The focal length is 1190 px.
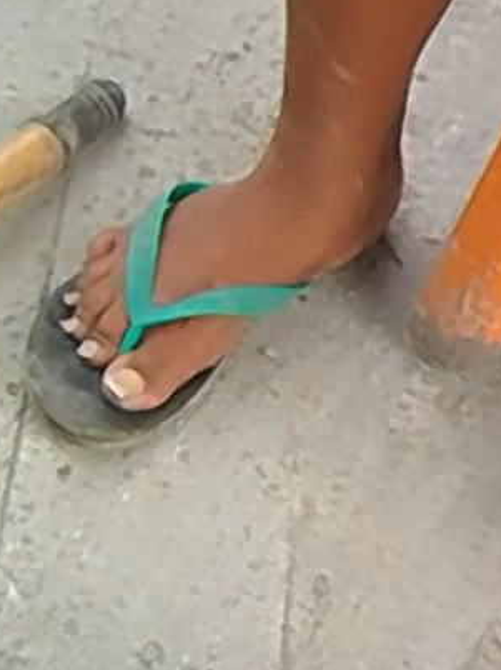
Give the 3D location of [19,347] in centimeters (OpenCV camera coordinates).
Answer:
(-13.1, 0.7, 67.2)

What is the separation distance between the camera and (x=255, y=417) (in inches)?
26.16

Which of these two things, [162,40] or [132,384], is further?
[162,40]

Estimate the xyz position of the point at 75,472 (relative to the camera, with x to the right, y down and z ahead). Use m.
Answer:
(-0.093, 0.073, 0.630)

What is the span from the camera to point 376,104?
0.634 metres

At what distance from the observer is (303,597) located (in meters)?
0.603

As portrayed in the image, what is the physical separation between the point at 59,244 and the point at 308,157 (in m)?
0.171

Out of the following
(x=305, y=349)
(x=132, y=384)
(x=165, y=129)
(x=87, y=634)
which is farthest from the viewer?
(x=165, y=129)

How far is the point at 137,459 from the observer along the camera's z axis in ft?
2.101

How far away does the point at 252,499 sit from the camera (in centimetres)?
63.3

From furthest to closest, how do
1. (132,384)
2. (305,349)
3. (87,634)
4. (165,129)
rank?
1. (165,129)
2. (305,349)
3. (132,384)
4. (87,634)

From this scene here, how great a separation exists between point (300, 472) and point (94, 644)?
0.489ft

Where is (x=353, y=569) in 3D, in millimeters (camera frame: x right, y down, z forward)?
(54, 122, 618)

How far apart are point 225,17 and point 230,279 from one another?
287mm

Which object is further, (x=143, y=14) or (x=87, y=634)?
(x=143, y=14)

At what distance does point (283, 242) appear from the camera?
0.654 metres

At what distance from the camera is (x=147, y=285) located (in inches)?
25.99

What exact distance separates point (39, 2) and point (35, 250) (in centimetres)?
21.9

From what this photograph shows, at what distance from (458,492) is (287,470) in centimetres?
9.6

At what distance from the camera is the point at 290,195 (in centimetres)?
65.0

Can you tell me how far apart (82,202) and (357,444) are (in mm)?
231

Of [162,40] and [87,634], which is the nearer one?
[87,634]

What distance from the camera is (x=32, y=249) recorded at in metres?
0.722
